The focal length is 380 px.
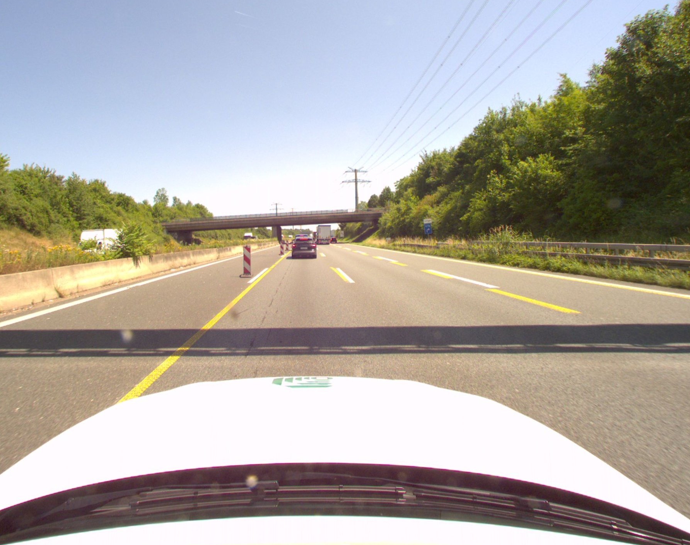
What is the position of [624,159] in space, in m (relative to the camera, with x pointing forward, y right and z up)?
(21.31, 14.47, 5.98)

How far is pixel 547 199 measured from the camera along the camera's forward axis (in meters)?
25.8

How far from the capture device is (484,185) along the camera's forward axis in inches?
1478

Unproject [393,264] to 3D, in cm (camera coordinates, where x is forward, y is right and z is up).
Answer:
(2097, 252, 50)

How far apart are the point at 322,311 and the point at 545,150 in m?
30.2

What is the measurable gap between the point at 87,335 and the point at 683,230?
21.0m

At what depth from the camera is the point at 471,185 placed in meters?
42.3

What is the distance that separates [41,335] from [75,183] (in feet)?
191

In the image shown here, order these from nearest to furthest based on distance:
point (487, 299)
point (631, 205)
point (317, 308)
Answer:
point (317, 308) < point (487, 299) < point (631, 205)

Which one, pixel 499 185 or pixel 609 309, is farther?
pixel 499 185

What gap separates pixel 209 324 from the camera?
6.56 meters

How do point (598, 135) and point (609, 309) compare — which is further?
point (598, 135)

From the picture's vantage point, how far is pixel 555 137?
30.6 metres

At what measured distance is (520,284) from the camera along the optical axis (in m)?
12.4

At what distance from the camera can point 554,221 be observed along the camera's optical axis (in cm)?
2630

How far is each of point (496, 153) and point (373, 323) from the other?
3375cm

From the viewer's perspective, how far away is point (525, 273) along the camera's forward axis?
1601 centimetres

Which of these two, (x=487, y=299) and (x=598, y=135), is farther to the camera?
(x=598, y=135)

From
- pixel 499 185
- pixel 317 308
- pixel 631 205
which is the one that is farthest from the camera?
pixel 499 185

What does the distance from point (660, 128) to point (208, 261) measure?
82.8ft

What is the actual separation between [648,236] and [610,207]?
10.3 ft

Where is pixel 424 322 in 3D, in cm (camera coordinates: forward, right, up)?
(692, 133, -83)

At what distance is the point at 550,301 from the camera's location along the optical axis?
924 cm
